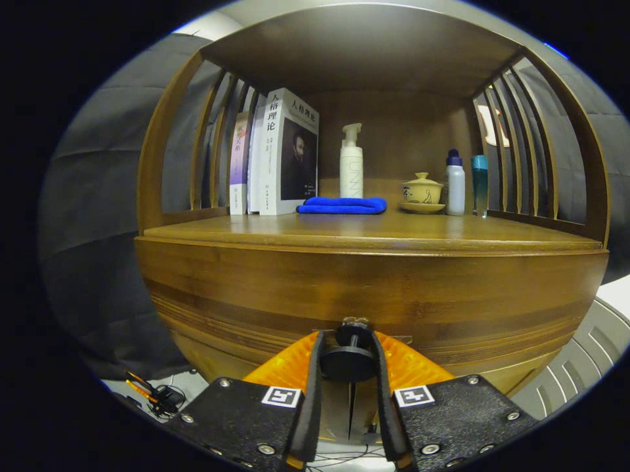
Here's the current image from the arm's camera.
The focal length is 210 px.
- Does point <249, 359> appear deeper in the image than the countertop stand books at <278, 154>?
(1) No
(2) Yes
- (1)
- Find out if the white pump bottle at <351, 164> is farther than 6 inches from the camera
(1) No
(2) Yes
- (2)
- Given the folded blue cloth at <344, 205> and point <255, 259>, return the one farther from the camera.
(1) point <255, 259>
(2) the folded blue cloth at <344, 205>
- (2)
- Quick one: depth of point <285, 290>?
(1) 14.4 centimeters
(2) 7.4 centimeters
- (1)
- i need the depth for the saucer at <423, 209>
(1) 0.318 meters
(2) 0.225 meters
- (1)
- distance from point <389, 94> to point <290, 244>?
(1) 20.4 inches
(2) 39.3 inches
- (1)
